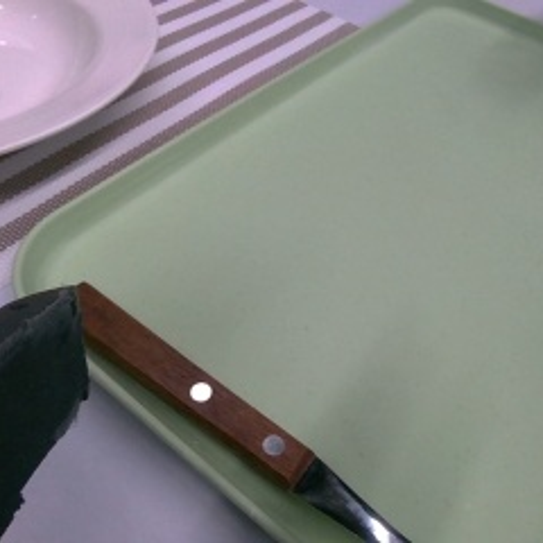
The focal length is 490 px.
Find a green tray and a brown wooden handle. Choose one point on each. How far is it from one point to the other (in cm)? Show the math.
Green tray: pixel (356, 243), depth ~ 21.3 cm
Brown wooden handle: pixel (123, 340), depth ~ 16.0 cm
Offset across the image ~ 9.1 cm
Depth offset = 21.3 - 16.0 = 5.3 cm
Distance = sqrt(offset across the image**2 + depth offset**2) = sqrt(9.1**2 + 5.3**2) = 10.5 cm
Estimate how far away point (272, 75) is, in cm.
29.3
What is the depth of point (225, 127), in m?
0.244
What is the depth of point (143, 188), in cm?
21.5
